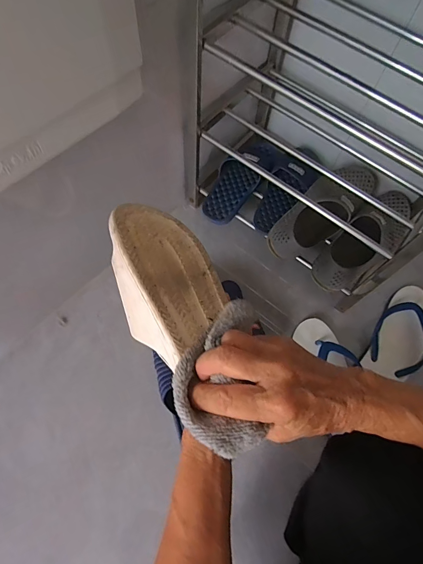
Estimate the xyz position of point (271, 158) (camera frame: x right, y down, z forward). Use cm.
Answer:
(12.5, -25.9, 72.3)

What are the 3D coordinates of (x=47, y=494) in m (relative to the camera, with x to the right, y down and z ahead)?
(-0.253, 0.328, 0.530)

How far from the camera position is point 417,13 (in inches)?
18.89

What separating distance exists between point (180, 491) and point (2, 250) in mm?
505

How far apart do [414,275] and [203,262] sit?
0.561 m

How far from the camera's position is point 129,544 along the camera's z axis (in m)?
0.518

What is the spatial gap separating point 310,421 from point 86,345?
0.492m

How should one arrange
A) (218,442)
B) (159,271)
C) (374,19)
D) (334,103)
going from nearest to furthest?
1. (218,442)
2. (159,271)
3. (374,19)
4. (334,103)

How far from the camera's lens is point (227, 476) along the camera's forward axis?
1.017 ft

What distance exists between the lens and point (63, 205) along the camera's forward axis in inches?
26.34

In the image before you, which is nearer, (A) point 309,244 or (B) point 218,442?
(B) point 218,442

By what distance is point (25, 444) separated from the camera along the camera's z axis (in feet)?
1.841

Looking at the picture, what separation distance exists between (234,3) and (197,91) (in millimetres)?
144

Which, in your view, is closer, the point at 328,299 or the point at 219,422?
the point at 219,422

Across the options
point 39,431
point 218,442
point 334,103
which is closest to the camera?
point 218,442

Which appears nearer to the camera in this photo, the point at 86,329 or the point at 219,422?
the point at 219,422

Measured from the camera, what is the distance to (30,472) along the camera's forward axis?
54.3 centimetres

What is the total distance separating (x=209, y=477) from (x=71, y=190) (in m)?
0.569

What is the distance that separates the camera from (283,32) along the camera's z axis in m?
0.597

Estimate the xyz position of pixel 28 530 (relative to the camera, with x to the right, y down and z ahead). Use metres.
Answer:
(-0.272, 0.371, 0.513)

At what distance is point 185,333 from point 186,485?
0.129 metres

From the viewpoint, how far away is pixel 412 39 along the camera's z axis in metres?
0.488

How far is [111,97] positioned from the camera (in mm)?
395
